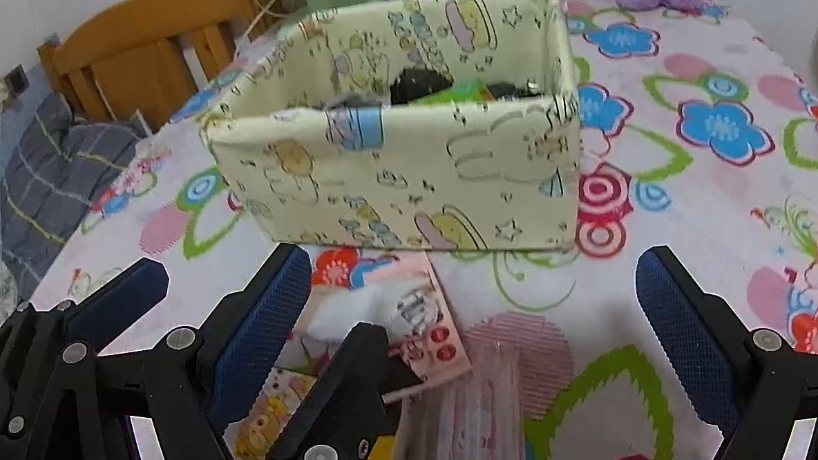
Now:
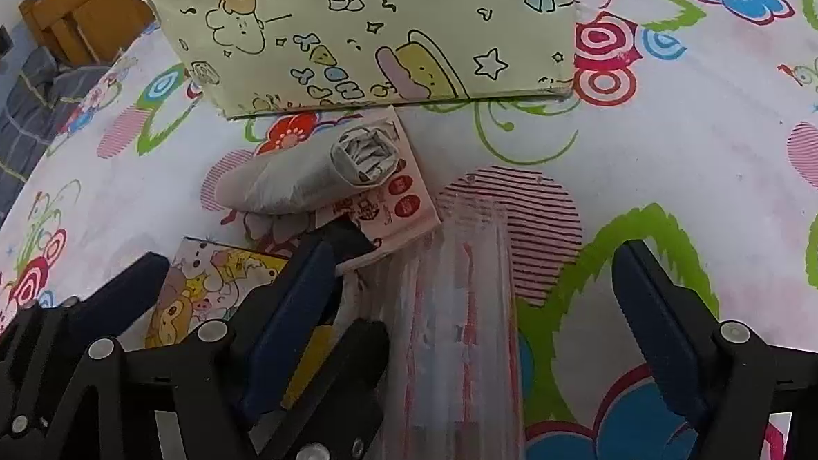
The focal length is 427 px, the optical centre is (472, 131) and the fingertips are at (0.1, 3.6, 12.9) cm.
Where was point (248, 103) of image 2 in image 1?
[296, 235]
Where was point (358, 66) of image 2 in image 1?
[398, 224]
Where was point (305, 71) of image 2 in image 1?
[352, 222]
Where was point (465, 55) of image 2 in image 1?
[489, 224]
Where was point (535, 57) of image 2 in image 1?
[545, 226]
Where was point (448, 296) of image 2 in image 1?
[476, 416]
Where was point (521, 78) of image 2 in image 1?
[532, 239]
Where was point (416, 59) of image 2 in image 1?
[448, 223]
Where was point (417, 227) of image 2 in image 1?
[454, 369]
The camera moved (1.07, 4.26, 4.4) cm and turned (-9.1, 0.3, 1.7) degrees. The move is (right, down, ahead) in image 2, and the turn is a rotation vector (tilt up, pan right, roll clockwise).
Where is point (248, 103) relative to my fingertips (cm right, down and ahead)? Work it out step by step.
In image 1: (296, 235)
Lens distortion: too large to triangulate
Depth by eye ≈ 20.1 cm
Right of the camera ≈ -11.8 cm
Down from the camera ≈ -1.5 cm
Offset = (right, down, depth) - fingertips = (-11.8, -1.5, 20.1) - (0.1, 3.6, 12.9) = (-11.9, -5.1, 7.2) cm
Between the fingers? no
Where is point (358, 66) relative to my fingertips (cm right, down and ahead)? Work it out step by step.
In image 1: (398, 224)
Lens distortion: small
Corrected for the turn = (398, 224) rotated by (9.1, -0.3, -1.7) degrees = (399, 157)
Parallax in y = 157 - 66 = 91 px
Pixels from centre = 157 - 131 = 26 px
Depth = (focal length · move down - pixels from centre · move ahead) / parallax = (427 · 4.26 - 26 · 4.4) / 91 = (1819.02 - 114.4) / 91 = 1704.62 / 91 = 18.7 cm
Right of the camera ≈ -5.2 cm
Down from the camera ≈ -3.0 cm
Offset = (right, down, depth) - fingertips = (-5.2, -3.0, 18.7) - (0.1, 3.6, 12.9) = (-5.3, -6.6, 5.8) cm
Between the fingers? no
